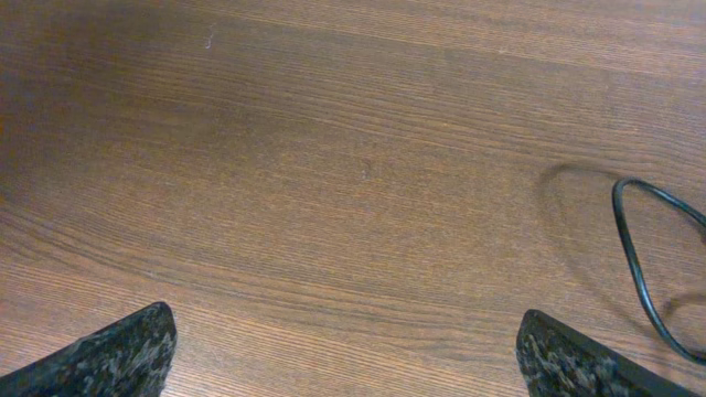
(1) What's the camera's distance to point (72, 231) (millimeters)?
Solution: The z-distance from the camera to point (72, 231) is 312 mm.
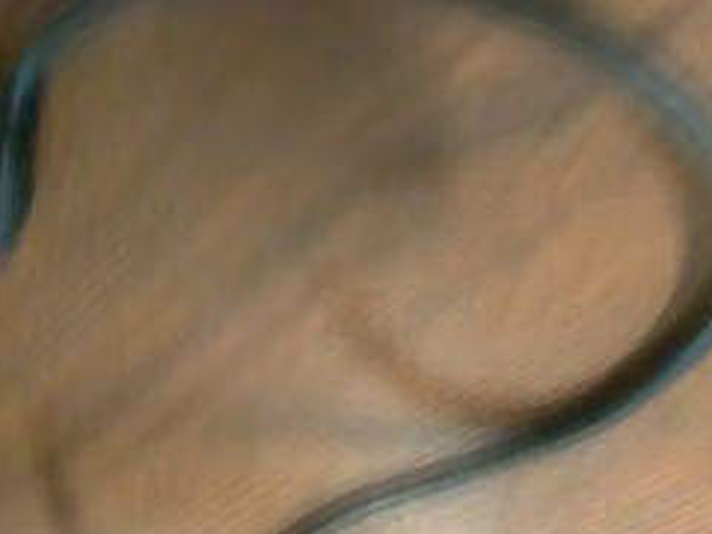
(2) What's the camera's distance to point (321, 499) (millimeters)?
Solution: The z-distance from the camera to point (321, 499) is 212 mm.
